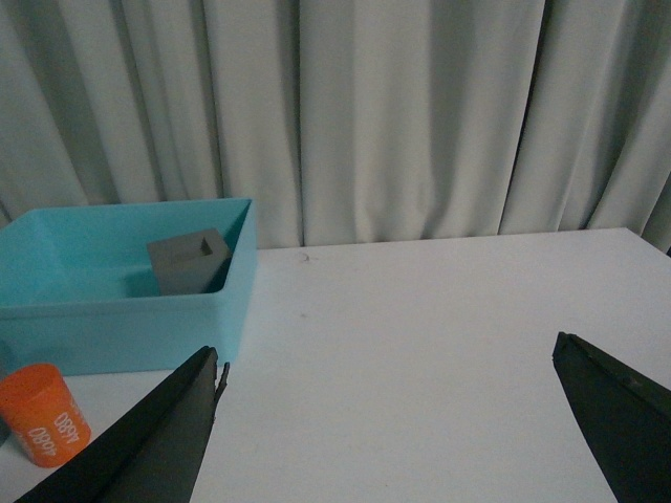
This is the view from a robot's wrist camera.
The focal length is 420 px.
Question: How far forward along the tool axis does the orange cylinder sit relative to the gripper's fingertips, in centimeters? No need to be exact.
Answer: The approach depth from the fingertips to the orange cylinder is about 15 cm.

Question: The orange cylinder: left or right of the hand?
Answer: To reach the orange cylinder, the hand has to go left.

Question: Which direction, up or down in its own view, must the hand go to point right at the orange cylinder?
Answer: To face the orange cylinder head-on, the arm should shift in its camera frame down.

